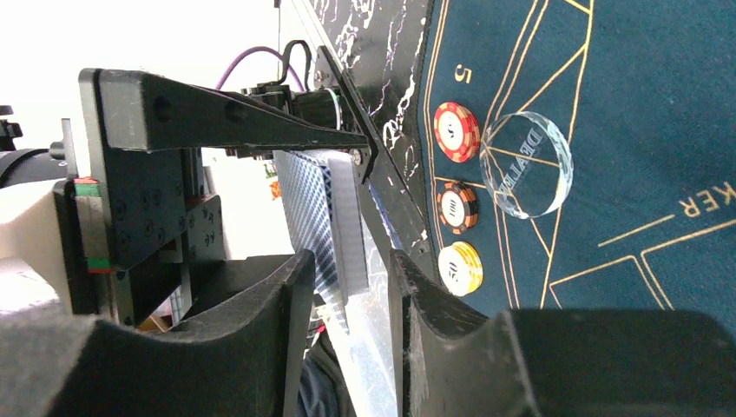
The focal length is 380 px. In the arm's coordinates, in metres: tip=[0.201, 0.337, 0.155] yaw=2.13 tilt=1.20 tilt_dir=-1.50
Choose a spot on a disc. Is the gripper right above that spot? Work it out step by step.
Disc: pixel (456, 123)
Spot straight below the gripper: (354, 255)
Gap right in the image ≈ -0.096 m (measured parallel to the ground, though from here the point appears right of the landing spot)
Gap up in the image ≈ 0.027 m
Image right, in the arm's axes = (cos(yaw), sin(yaw)) = (cos(2.13), sin(2.13)) = (-0.531, 0.848)
Image up, in the arm's axes = (-sin(yaw), cos(yaw)) = (-0.848, -0.531)
Move = gap right · image right + gap up · image up = -0.096 · (-0.531, 0.848) + 0.027 · (-0.848, -0.531) = (0.028, -0.096) m
Target = tip + move = (0.201, 0.337) + (0.028, -0.096) = (0.229, 0.241) m
Distance to move = √(0.028² + (-0.096)²) = 0.100 m
Lined up (within 0.02 m)? 0.100 ≥ 0.02, so no
